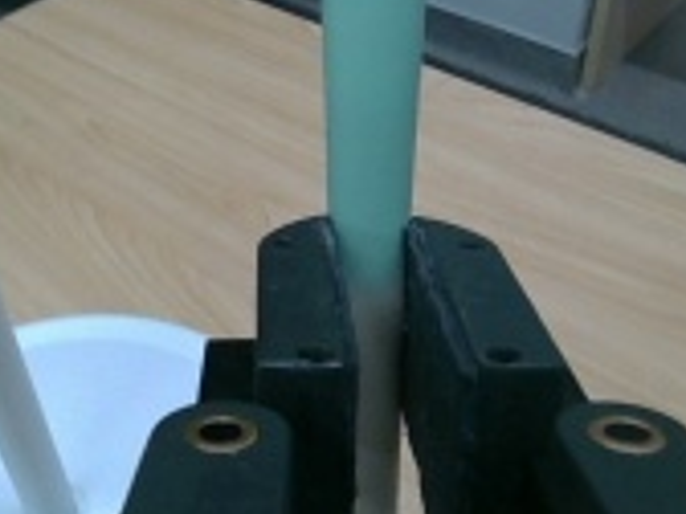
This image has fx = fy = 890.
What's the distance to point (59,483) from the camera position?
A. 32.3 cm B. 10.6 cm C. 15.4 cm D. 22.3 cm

A. 32.3 cm

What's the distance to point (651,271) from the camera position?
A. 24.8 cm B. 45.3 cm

B. 45.3 cm

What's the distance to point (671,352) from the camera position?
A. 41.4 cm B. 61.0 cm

A. 41.4 cm

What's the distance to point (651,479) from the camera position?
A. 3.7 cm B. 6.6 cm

B. 6.6 cm

